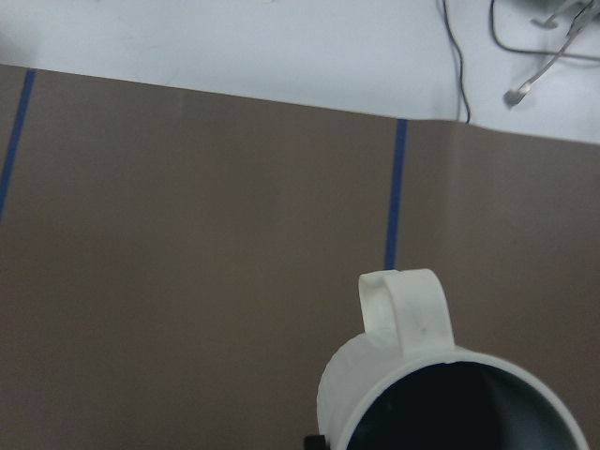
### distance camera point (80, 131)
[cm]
Estimated at 45.4 cm.

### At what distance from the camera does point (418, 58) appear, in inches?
I'd estimate 22.6 in.

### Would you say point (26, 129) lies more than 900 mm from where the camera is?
No

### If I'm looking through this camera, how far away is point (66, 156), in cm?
About 45.0 cm from the camera.

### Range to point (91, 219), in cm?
Close to 43.9 cm.

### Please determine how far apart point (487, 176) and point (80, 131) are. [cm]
Best guess: 41.9 cm.

